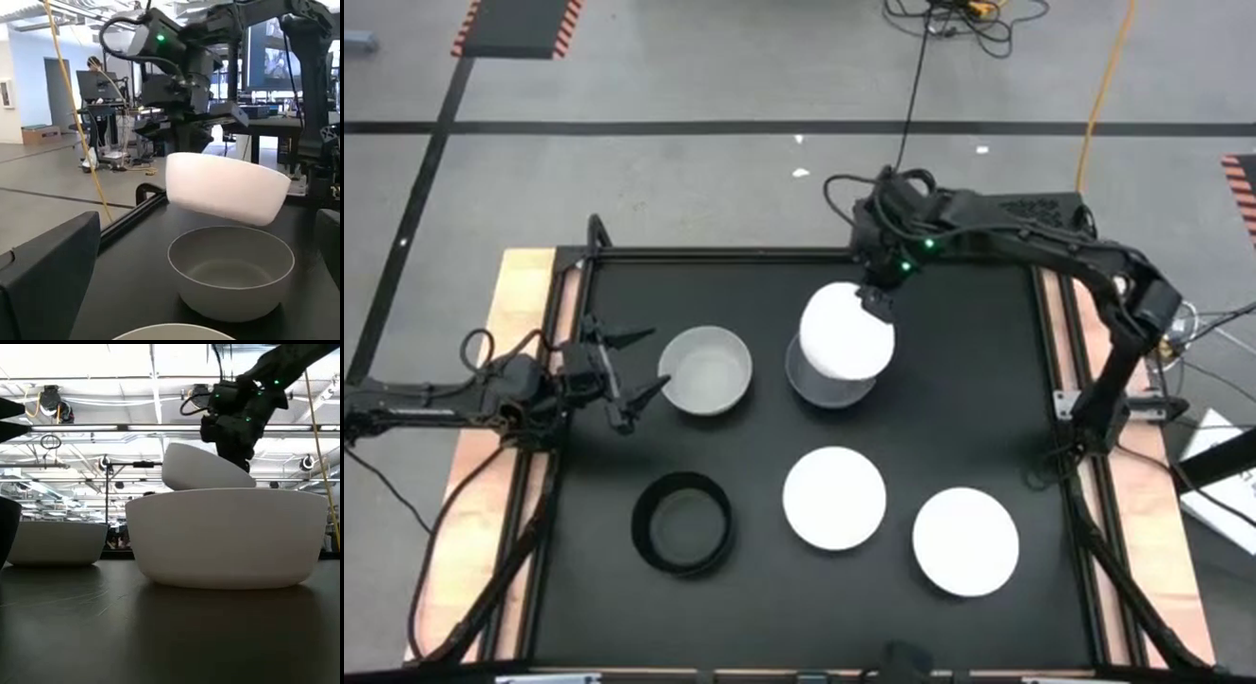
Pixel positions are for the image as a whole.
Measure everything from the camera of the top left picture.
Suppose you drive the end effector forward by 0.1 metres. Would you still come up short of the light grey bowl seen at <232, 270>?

Yes.

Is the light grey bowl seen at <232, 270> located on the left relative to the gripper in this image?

No.

